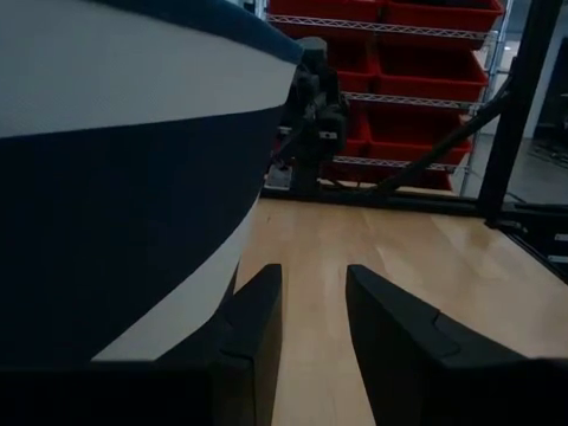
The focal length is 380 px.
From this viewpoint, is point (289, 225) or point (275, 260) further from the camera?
point (289, 225)

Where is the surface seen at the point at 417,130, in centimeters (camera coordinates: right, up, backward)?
(71.1, 43.9, -204.7)

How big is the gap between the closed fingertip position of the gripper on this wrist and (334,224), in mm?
529

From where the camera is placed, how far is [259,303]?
78 mm

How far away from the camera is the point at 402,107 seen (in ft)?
6.554

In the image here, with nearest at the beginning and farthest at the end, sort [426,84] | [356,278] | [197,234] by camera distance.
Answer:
1. [356,278]
2. [197,234]
3. [426,84]

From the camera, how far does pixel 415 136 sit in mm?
2057

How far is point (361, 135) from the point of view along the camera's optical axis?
2013 millimetres

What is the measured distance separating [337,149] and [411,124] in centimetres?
161.5

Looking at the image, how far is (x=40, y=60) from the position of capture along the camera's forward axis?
0.242ft

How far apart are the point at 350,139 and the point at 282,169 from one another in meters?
1.280

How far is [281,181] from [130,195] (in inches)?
26.59

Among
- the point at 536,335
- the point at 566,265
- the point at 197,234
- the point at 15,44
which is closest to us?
the point at 15,44

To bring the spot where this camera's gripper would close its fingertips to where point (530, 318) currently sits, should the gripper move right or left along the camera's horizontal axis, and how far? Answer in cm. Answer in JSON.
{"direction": "right", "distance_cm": 26.3}

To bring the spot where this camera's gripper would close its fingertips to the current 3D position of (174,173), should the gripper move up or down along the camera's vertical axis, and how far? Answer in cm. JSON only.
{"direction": "up", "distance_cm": 3.3}

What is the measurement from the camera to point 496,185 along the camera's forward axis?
27.91 inches

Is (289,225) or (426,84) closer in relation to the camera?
(289,225)

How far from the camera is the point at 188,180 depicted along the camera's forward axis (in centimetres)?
13.0

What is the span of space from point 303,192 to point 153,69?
637 millimetres

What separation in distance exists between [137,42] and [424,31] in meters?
2.059

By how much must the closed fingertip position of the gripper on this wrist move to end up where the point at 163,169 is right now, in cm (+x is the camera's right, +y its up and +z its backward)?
(-4.6, 3.3, -0.6)

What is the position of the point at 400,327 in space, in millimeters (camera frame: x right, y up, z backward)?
(21, -21, -70)

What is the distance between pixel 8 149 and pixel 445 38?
2.133m

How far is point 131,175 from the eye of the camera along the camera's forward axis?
0.341ft

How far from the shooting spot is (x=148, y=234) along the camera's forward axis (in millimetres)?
119

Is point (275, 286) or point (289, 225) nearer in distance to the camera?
point (275, 286)

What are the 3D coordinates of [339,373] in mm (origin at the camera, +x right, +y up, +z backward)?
(46, -134, -319)
